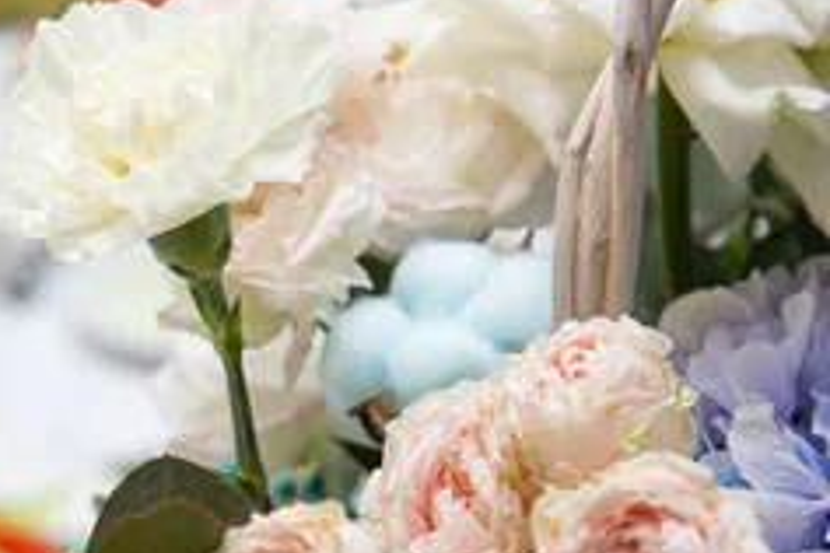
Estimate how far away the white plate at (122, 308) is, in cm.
264.2
